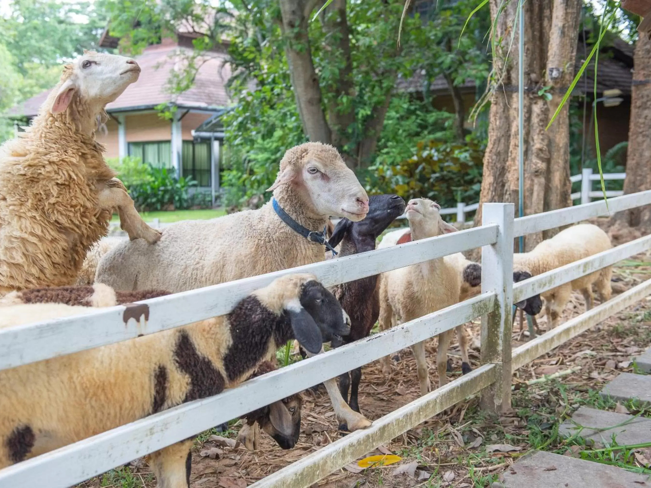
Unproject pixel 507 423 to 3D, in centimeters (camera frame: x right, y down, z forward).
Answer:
(122, 120, 414)

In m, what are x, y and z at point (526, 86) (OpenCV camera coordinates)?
(2.33, -1.83, 7.17)

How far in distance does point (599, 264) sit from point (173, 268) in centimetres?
372

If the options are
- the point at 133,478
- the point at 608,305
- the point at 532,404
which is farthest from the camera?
the point at 608,305

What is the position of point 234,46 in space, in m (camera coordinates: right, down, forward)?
(-1.86, -4.03, 12.47)

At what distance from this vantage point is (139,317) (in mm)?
2102

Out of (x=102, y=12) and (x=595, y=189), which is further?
(x=102, y=12)

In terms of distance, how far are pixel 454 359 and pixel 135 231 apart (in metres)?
3.26

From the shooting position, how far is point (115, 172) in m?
3.82

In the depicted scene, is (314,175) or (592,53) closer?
(592,53)

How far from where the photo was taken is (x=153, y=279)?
4096mm

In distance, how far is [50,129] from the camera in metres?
3.53

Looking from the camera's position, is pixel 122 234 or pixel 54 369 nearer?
pixel 54 369

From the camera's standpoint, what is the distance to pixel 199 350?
2532mm

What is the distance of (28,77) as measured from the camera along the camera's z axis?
3187cm

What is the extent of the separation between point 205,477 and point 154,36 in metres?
10.5

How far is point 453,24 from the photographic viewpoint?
1112 centimetres

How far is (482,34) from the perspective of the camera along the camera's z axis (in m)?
14.9

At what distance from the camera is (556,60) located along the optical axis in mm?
6763

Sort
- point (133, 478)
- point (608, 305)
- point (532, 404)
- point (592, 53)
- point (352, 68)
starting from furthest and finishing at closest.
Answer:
point (352, 68), point (608, 305), point (532, 404), point (133, 478), point (592, 53)

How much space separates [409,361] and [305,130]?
5258mm

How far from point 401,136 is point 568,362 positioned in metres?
10.3

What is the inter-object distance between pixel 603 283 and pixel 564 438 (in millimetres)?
3529
